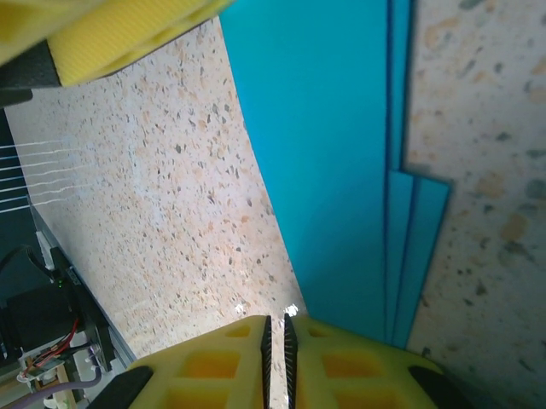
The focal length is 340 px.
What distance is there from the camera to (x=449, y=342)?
62 millimetres

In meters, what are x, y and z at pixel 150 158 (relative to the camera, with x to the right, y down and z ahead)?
(-0.053, -0.021, 0.143)

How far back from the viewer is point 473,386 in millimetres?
60

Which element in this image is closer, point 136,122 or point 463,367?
point 463,367

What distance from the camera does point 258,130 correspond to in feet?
0.279

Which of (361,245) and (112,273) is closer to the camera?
(361,245)

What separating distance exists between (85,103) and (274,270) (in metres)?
0.165

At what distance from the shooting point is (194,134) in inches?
4.37

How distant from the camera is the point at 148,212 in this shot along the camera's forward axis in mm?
161

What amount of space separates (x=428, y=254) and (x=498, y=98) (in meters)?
0.028

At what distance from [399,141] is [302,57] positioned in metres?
0.027

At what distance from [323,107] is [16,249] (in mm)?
486

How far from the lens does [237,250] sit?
110 mm

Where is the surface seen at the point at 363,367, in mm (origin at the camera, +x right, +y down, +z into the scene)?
(18, 33, 69)

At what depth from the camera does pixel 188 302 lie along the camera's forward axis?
0.154m

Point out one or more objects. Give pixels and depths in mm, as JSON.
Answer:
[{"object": "layered paper plane", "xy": [333, 128], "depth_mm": 68}]

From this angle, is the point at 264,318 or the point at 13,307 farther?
the point at 13,307

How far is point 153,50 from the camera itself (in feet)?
0.284
